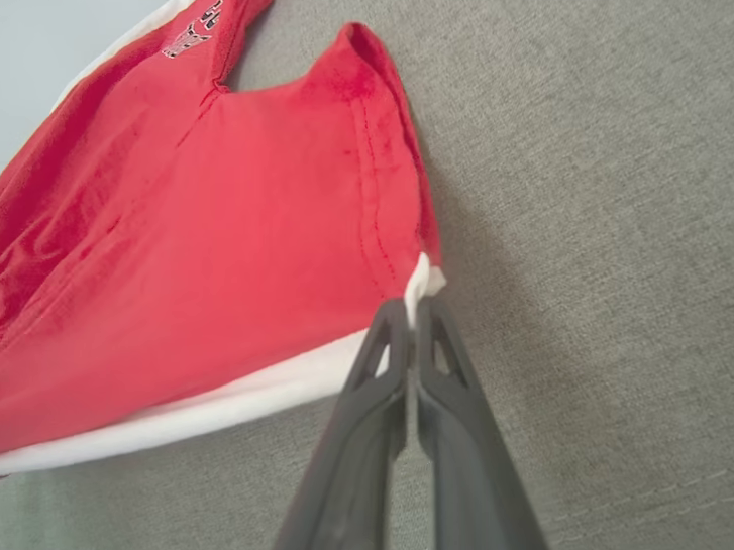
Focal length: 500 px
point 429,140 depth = 18 centimeters.
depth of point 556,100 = 15 centimeters.
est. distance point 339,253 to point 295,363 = 4 centimeters.
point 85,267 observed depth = 27 centimeters.
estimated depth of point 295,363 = 19 centimeters.
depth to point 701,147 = 12 centimeters.
